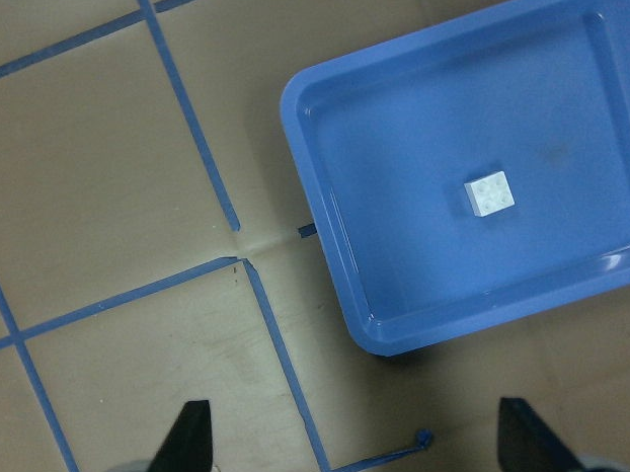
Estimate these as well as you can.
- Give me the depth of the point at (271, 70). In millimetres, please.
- Along the camera's viewing axis, the point at (271, 70) is 435 millimetres out.
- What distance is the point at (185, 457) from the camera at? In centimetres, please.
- The estimated depth of the point at (185, 457) from the camera is 11.9 centimetres.
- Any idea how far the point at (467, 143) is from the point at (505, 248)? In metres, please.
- The real-world distance between the point at (467, 143) and the point at (505, 248) is approximately 0.107 metres.
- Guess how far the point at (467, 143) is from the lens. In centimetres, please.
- The camera is separated from the point at (467, 143) by 43.7 centimetres.
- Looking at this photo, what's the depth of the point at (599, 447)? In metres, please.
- From where the picture was taken, the point at (599, 447) is about 0.465 metres away.
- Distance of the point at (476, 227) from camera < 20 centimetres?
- no
